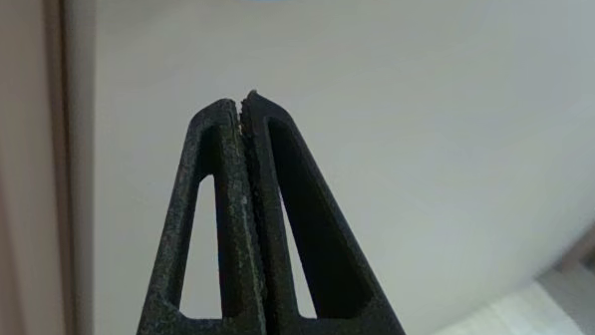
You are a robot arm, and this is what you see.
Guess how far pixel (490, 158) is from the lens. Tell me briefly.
About 71.5 cm from the camera.
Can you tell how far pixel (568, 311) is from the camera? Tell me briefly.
Roughly 127.1 cm.
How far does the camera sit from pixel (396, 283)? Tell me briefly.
Roughly 85.3 cm.
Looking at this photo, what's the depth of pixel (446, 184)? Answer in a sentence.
Its depth is about 70.0 cm.
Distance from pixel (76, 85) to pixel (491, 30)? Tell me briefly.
About 32.3 cm, straight-line.
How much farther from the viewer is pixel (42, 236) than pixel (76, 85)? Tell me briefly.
Approximately 8.4 cm.
